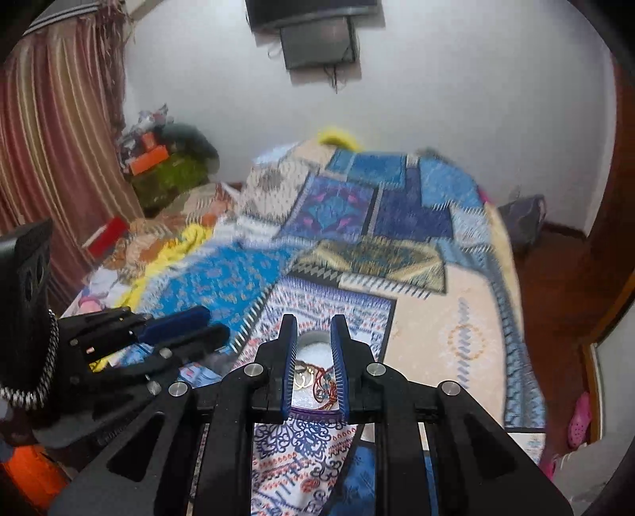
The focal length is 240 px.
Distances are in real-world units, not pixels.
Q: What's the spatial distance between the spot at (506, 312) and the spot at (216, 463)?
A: 412 mm
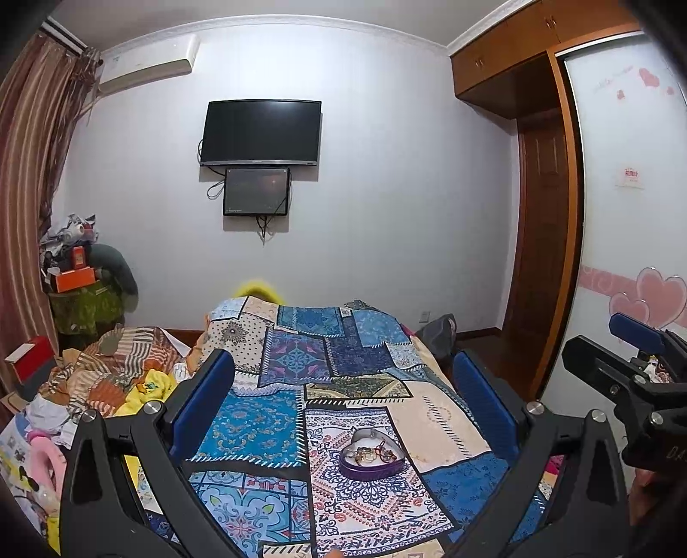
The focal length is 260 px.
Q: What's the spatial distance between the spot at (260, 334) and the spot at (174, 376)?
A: 340 mm
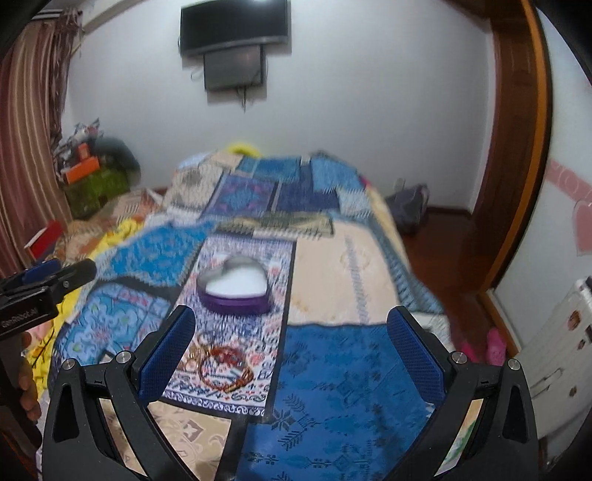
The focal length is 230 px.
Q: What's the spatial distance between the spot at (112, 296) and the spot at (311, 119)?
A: 1521 mm
